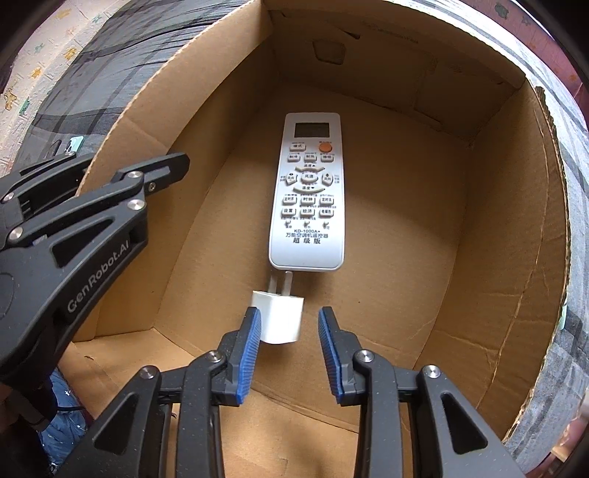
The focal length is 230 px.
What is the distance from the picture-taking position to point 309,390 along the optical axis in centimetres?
14.8

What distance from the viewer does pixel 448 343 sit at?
0.111m

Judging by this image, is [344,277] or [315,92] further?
[315,92]

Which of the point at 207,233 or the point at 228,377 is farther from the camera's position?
the point at 207,233

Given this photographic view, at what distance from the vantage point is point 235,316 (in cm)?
16.2

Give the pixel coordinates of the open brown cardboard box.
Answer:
(511, 257)

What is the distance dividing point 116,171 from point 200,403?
112 mm

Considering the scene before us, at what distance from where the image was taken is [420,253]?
0.148 metres

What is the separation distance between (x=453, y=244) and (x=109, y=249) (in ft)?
0.673

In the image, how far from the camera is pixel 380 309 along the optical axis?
148 mm

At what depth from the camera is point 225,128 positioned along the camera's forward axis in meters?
0.155

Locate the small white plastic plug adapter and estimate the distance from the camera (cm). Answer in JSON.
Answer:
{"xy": [279, 321], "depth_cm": 11.1}

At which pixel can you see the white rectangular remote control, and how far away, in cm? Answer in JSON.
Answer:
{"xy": [308, 191], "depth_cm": 14.3}

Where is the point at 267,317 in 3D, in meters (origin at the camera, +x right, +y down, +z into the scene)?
(-0.012, 0.032, 0.112)

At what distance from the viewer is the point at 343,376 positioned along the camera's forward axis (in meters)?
0.068

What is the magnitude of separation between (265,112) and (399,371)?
21.7cm

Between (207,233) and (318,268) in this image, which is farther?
(207,233)

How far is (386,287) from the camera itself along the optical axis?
0.149 meters

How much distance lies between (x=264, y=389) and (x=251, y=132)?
21.6 cm

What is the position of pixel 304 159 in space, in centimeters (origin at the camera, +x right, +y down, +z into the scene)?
(1.0, -6.8, 15.0)
